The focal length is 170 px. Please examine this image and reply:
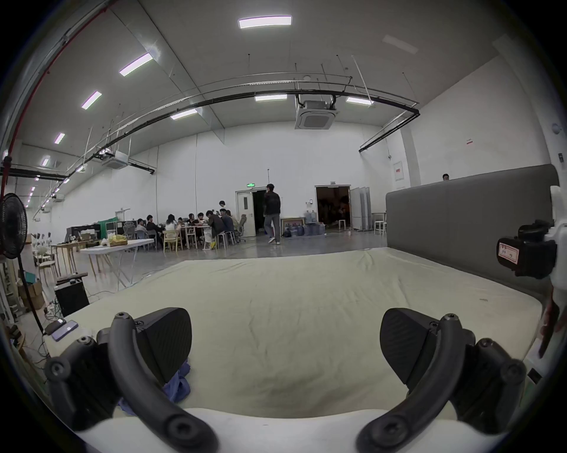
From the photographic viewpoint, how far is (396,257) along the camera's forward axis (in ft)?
3.43

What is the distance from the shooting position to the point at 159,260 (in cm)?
340.9

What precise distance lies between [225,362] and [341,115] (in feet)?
28.30

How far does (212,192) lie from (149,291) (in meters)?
7.07

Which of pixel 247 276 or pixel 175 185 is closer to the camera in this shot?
pixel 247 276

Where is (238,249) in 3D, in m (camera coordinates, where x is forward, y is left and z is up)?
(4.595, 1.279, -0.646)

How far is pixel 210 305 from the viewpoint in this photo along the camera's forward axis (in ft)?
2.09

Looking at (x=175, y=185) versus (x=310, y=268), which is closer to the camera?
(x=310, y=268)

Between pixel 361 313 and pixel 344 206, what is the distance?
7.83m

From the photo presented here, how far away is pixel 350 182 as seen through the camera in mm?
7258

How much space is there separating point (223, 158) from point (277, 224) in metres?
4.29

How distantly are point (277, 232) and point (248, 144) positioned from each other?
4.49 m

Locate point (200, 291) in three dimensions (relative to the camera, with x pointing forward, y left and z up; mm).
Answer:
(779, 438, -340)

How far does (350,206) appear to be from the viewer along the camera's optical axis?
7.29 metres

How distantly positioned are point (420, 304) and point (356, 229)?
719.8cm

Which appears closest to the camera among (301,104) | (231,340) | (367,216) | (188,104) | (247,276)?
(231,340)

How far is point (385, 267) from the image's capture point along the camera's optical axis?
2.957ft

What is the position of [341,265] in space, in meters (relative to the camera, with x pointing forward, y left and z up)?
(1.076, -0.393, -0.259)

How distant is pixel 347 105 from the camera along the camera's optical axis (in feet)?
18.16

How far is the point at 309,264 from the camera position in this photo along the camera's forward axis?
3.800ft

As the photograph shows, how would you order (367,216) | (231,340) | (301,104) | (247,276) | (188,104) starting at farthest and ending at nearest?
1. (367,216)
2. (188,104)
3. (301,104)
4. (247,276)
5. (231,340)

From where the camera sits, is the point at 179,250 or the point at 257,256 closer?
the point at 257,256

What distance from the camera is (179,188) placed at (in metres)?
6.97
